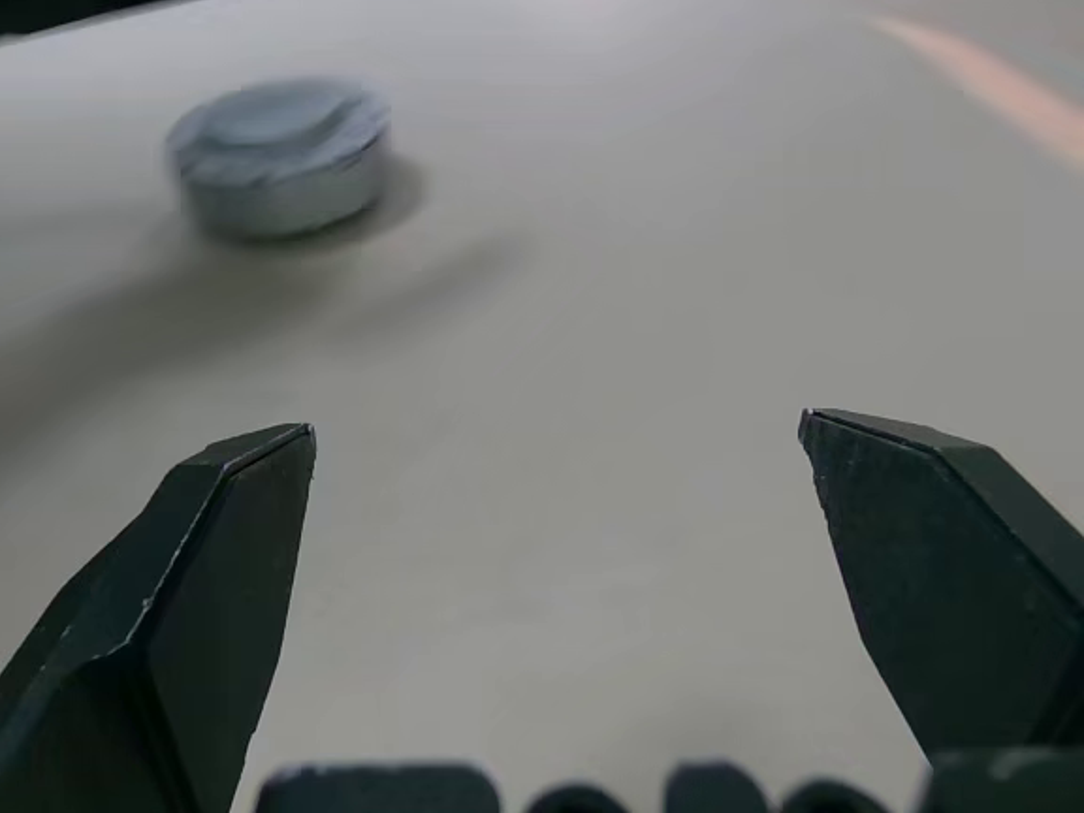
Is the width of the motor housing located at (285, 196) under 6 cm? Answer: no
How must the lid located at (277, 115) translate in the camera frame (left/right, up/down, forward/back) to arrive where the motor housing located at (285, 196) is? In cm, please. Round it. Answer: right by 1 / down by 4 / back by 2
